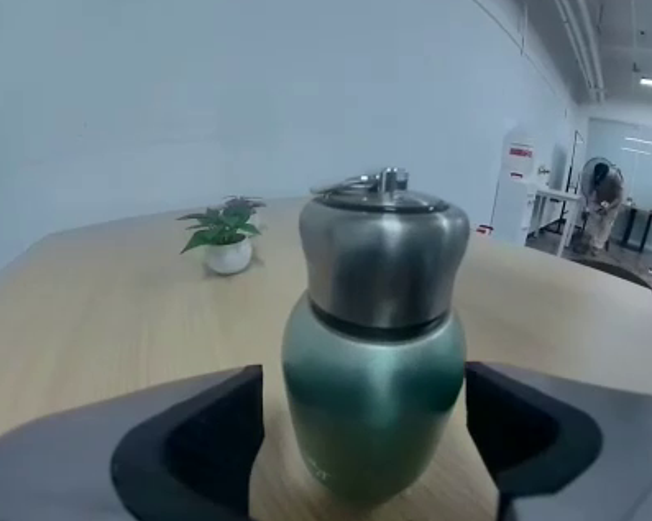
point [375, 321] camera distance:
8.4 cm
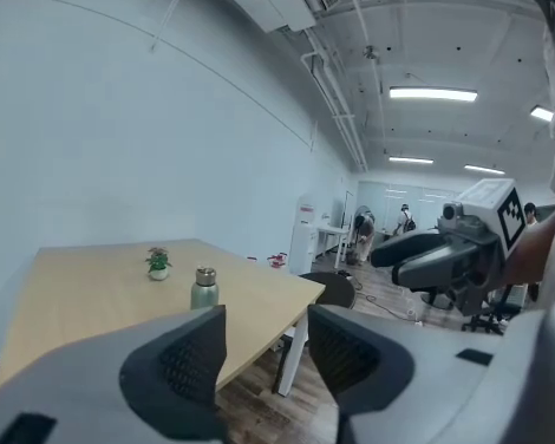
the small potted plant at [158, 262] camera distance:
59.1 cm
